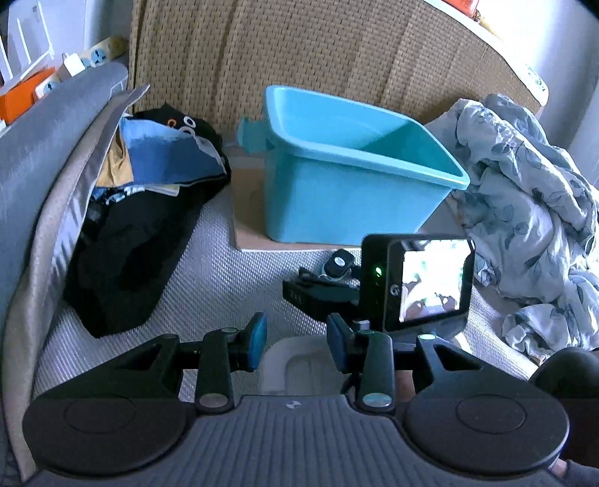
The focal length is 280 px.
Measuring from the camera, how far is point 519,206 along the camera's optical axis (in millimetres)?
354

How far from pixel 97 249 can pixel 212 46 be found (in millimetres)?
396

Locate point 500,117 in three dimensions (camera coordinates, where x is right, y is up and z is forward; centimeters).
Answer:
(42.9, 28.1, 42.4)

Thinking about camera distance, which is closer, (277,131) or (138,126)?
(277,131)

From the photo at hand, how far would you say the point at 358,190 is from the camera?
294mm

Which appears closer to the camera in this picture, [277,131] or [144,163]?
[277,131]

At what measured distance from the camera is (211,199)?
38.7 cm

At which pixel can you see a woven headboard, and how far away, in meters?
[300,49], 0.423 meters

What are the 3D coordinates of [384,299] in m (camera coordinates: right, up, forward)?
(0.051, -0.028, 0.154)

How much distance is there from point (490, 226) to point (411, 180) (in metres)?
0.282

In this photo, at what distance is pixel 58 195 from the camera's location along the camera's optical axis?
0.710 feet

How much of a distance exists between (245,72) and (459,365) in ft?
1.752

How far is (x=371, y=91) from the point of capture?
50.2 cm

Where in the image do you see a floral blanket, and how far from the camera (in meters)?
[532, 210], 0.339 meters

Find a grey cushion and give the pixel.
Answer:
(45,150)

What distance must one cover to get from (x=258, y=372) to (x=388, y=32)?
0.617 m

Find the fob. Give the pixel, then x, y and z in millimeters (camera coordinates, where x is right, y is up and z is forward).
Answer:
(339, 261), at (53, -13, 347)

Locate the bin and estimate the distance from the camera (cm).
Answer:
(356, 169), 26.7 cm

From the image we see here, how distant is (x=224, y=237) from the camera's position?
13.59 inches

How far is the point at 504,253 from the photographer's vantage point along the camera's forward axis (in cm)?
39.3

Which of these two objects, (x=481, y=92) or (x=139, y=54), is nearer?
(x=139, y=54)

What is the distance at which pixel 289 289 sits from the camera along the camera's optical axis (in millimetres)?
254
